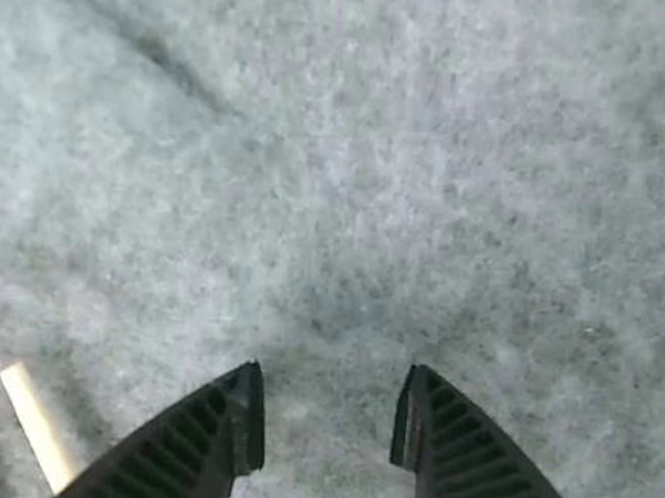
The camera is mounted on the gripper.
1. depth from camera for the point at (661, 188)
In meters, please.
~0.129 meters
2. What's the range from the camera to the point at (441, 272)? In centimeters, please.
~12.8 centimeters
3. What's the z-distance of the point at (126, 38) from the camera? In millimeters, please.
~117 millimeters
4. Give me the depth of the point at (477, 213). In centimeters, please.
~12.6 centimeters
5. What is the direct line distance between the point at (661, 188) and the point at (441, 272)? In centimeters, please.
~4.2 centimeters
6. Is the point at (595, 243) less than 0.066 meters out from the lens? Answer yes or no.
no
